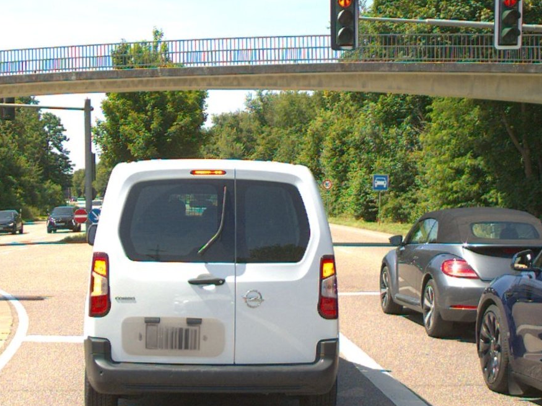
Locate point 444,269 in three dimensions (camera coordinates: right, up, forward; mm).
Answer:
(2003, -739, 11723)

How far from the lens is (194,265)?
6598 millimetres

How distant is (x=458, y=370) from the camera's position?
951cm

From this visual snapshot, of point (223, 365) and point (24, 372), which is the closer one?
point (223, 365)

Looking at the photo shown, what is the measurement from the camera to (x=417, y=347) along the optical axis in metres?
11.0

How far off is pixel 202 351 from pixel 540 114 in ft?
122

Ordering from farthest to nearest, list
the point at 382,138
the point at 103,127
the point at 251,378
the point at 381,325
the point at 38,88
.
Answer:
the point at 382,138 > the point at 103,127 > the point at 38,88 > the point at 381,325 > the point at 251,378

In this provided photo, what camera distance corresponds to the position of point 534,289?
312 inches

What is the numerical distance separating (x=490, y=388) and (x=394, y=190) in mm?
49343

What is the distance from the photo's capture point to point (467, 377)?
9.15 m

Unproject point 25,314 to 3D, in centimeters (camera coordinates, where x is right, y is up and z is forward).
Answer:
(-342, -148, 1375)

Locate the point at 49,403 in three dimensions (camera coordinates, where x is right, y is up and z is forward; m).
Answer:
(-1.70, -1.47, 7.59)

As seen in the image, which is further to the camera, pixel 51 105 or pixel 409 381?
pixel 51 105

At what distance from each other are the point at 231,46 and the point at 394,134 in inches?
924

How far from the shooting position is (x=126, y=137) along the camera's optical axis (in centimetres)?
4794

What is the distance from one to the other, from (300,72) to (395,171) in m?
22.6

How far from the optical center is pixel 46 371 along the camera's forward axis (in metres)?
9.09

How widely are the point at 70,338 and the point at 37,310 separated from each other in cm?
317

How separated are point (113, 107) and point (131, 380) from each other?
143 feet

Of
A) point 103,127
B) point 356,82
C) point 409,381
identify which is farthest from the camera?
point 103,127

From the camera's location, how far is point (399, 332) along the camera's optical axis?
12.3 meters

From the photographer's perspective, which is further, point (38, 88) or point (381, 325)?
point (38, 88)

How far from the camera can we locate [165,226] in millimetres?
8144
